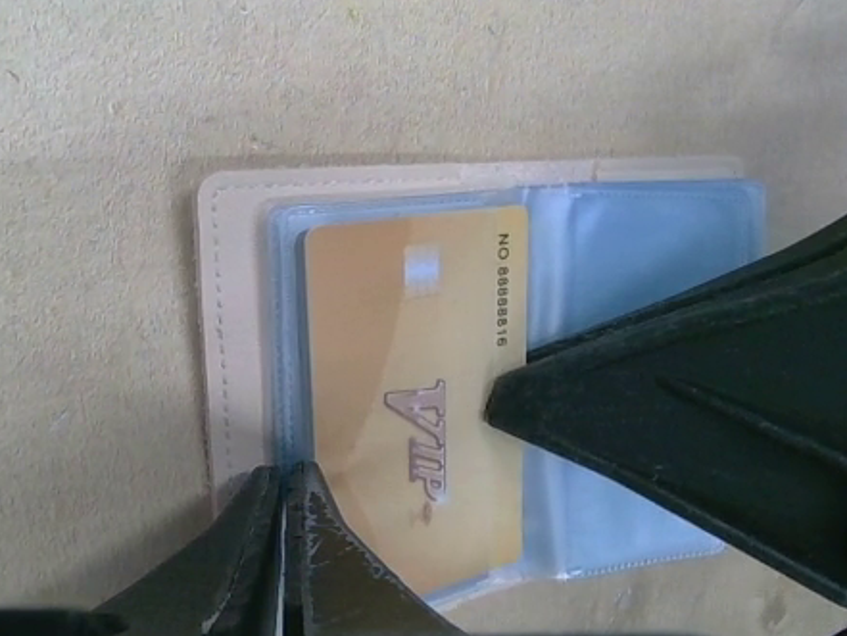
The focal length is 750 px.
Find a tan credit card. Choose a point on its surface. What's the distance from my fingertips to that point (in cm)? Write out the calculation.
Where the fingertips would meet: pixel (285, 480), depth ≈ 14.8 cm
Tan credit card: pixel (417, 298), depth ≈ 15.6 cm
Forward = object depth - fingertip depth = 15.6 - 14.8 = 0.8 cm
Right of the fingertips ≈ 2.7 cm
Down from the fingertips ≈ -3.6 cm
Distance = √(forward² + right² + down²) = √(0.8² + 2.7² + (-3.6)²) = 4.6 cm
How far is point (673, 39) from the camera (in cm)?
19.1
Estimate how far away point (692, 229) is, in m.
0.19
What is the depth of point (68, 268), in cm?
13.1
